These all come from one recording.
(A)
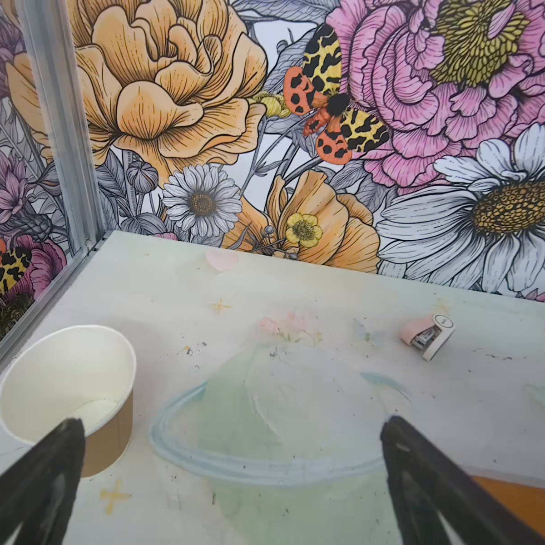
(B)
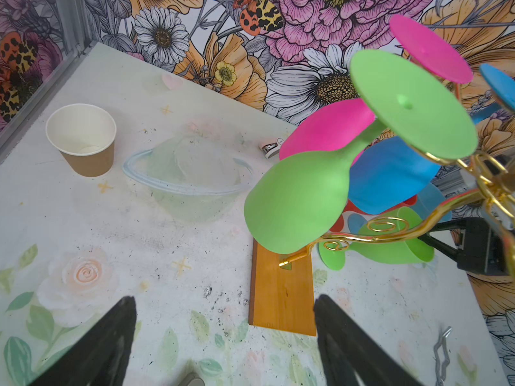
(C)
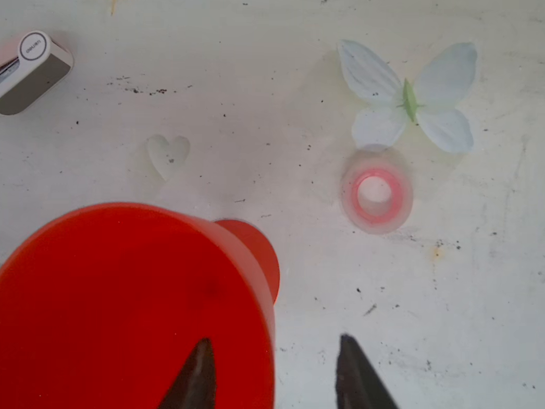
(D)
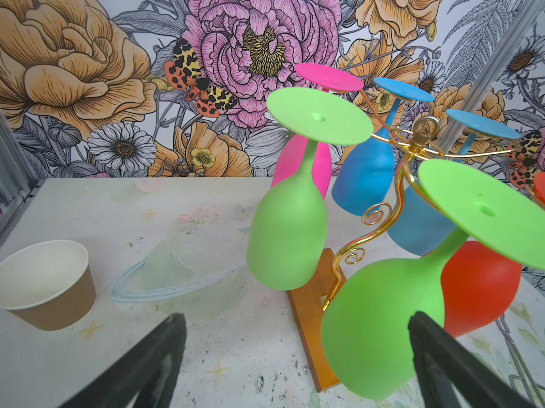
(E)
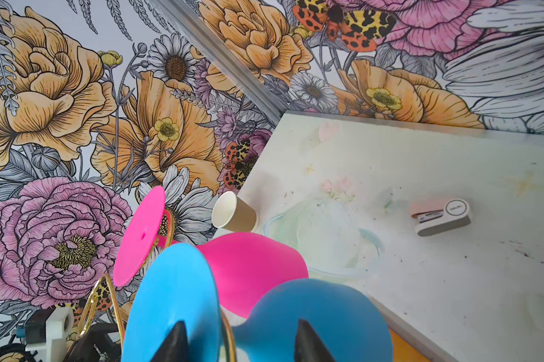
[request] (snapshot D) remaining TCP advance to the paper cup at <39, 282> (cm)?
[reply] 16.8 centimetres
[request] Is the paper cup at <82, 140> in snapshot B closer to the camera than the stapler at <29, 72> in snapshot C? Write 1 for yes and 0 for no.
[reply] 0
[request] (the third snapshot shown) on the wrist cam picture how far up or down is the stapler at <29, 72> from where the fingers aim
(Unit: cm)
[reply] Up by 2.4 centimetres
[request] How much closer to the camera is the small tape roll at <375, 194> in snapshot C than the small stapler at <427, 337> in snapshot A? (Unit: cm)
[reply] 11.5 centimetres
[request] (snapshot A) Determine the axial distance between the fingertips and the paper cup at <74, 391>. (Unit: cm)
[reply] 13.0 centimetres
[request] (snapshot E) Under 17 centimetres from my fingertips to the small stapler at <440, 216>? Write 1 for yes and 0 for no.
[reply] 0
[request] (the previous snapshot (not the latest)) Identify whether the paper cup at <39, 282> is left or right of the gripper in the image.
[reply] Left
